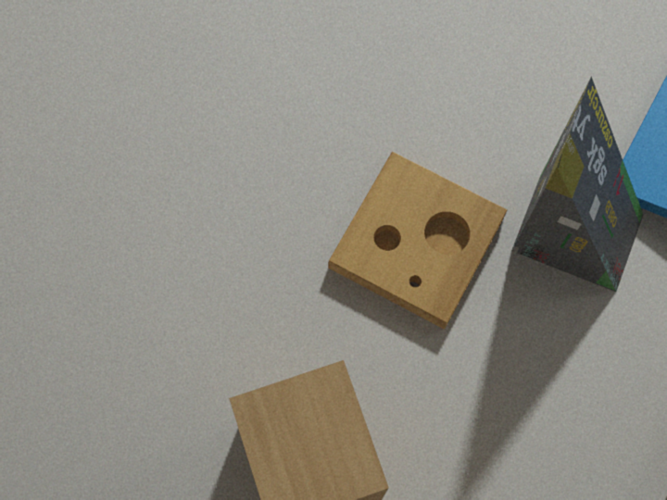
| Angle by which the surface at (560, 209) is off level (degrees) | 90 |
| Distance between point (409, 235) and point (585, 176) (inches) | 3.6 |
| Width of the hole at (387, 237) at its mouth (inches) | 0.5 |
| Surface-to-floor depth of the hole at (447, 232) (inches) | 0.3 |
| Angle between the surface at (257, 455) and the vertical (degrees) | 90 |
